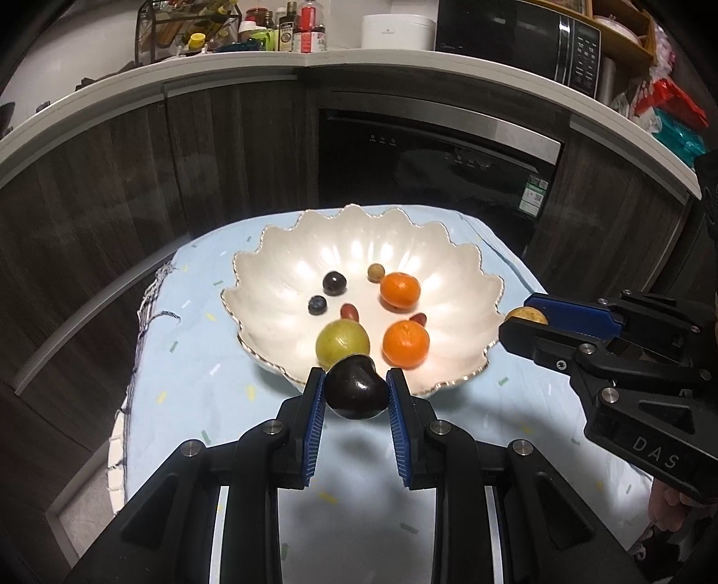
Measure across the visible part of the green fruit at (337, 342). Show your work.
Actual size ≈ 4.7 cm
Edges: (315, 351), (366, 332)
Apparent size = √((366 - 315)² + (351 - 332)²) = 54 px
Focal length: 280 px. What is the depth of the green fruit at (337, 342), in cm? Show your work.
Depth = focal length × actual size / apparent size = 280 × 4.7 / 54 = 24.4 cm
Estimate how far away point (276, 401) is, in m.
0.23
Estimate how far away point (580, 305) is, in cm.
10.5
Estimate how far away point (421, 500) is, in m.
0.17
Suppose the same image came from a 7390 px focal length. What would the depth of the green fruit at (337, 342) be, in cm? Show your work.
Depth = focal length × actual size / apparent size = 7390 × 4.7 / 54 = 643.2 cm
